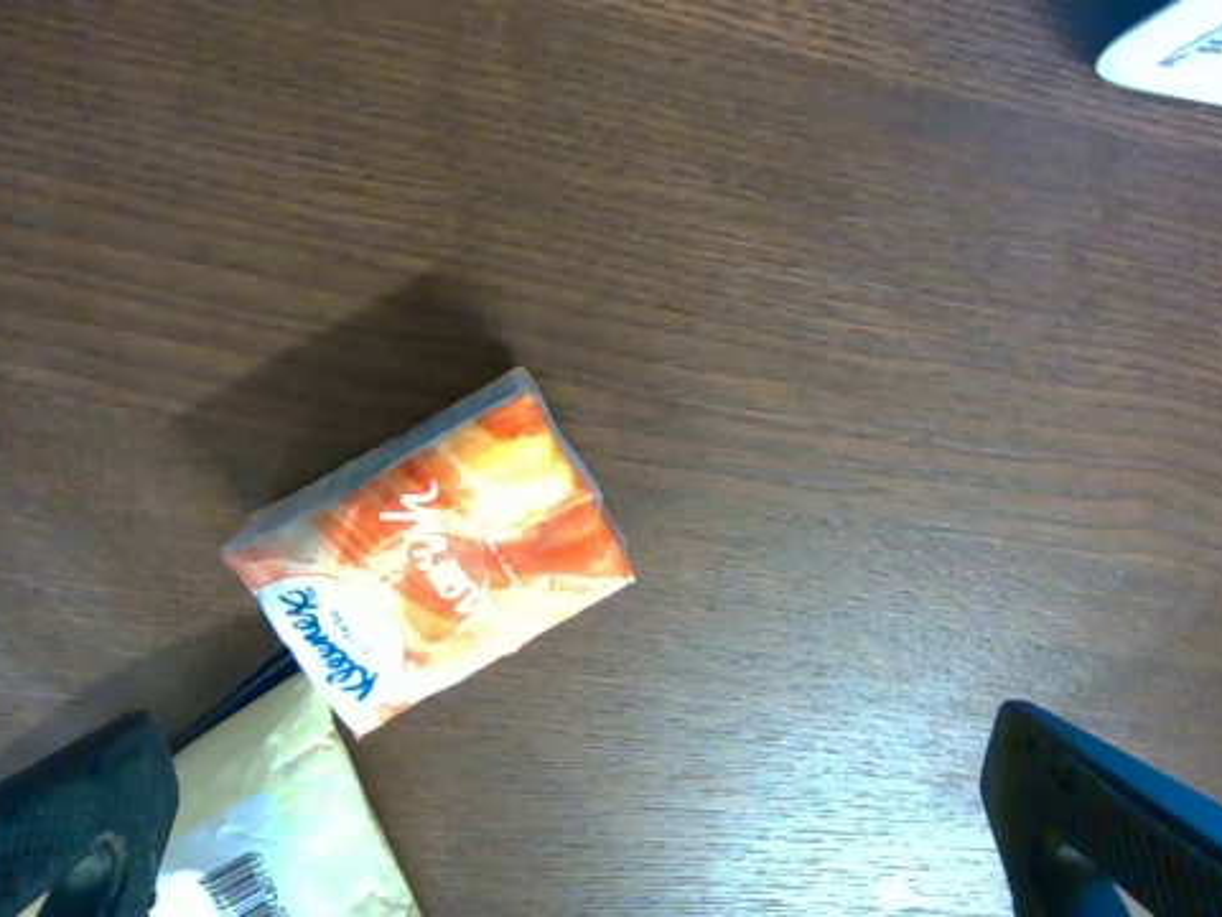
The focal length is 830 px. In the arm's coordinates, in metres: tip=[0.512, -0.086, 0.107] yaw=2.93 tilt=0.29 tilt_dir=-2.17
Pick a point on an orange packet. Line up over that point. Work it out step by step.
Orange packet: pixel (444, 548)
Spot straight below the gripper: (537, 546)
Offset right in the image ~ -0.020 m
Offset up in the image ~ 0.001 m
Image right, in the arm's axes = (cos(yaw), sin(yaw)) = (cos(2.93), sin(2.93)) = (-0.978, 0.210)
Image up, in the arm's axes = (-sin(yaw), cos(yaw)) = (-0.210, -0.978)
Move = offset right * image right + offset up * image up = -0.020 * (-0.978, 0.210) + 0.001 * (-0.210, -0.978) = (0.019, -0.005) m
Target = tip + move = (0.512, -0.086) + (0.019, -0.005) = (0.531, -0.091) m
Distance to move = sqrt(0.019**2 + (-0.005)**2) = 0.01965 m
Lined up to begin with (within 0.02 m)? 0.01965 < 0.02, so yes
